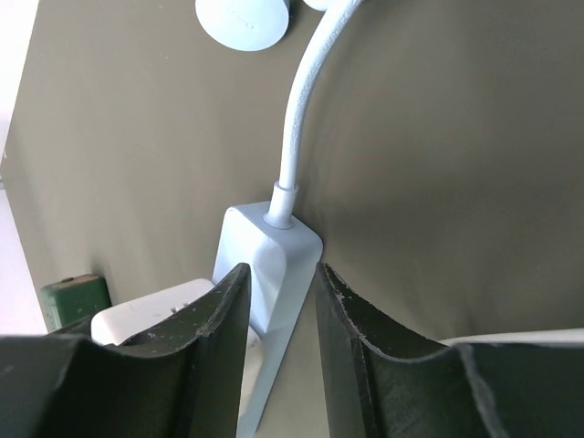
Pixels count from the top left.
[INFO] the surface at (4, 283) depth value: 0.816 meters
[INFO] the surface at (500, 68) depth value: 0.102 meters
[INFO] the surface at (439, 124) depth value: 0.117 meters
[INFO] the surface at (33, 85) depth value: 0.456 meters
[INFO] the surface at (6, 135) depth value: 0.670 meters
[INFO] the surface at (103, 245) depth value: 0.387 meters
